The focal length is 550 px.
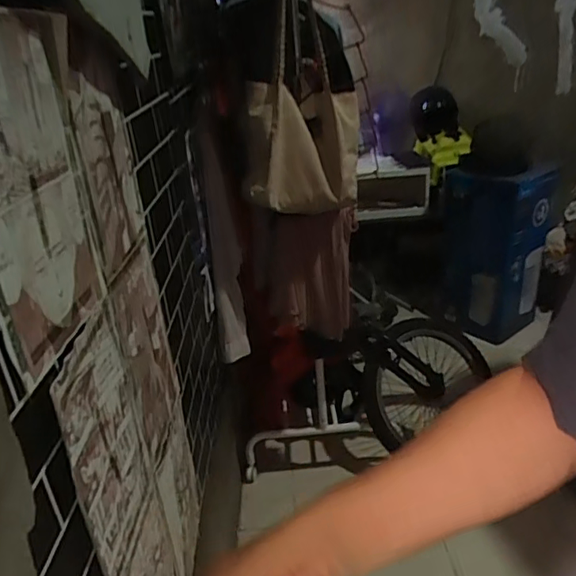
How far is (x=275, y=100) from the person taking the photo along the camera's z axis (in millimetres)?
1230

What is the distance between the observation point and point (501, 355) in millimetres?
2233

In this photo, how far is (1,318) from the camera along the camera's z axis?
1.441 feet

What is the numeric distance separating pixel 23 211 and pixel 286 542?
348mm

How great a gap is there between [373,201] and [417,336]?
35.19 inches

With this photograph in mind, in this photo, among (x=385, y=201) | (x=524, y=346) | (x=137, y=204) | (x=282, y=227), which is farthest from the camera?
(x=385, y=201)

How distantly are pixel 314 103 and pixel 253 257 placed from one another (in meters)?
0.401

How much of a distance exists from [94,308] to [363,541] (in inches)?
15.08

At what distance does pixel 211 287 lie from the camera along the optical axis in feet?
4.460

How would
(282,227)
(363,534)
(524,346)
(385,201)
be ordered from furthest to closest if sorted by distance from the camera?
1. (385,201)
2. (524,346)
3. (282,227)
4. (363,534)

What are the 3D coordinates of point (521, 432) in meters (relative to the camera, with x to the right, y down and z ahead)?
(0.176, 0.109, 0.408)

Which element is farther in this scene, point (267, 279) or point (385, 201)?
point (385, 201)

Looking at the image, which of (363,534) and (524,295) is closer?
(363,534)

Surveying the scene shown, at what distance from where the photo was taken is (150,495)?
760mm

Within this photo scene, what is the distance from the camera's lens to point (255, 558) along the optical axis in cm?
37.7

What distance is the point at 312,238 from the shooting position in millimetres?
1416

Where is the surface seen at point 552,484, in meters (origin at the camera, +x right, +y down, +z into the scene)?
(0.199, 0.148, 0.406)

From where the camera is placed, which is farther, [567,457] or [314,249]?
[314,249]

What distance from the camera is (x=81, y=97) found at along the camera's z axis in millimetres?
622

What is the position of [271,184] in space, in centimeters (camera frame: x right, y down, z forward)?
(-3.7, -23.3, 124.1)

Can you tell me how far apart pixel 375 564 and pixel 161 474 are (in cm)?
50.1

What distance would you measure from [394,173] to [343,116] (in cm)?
147.3

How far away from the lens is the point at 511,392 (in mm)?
423
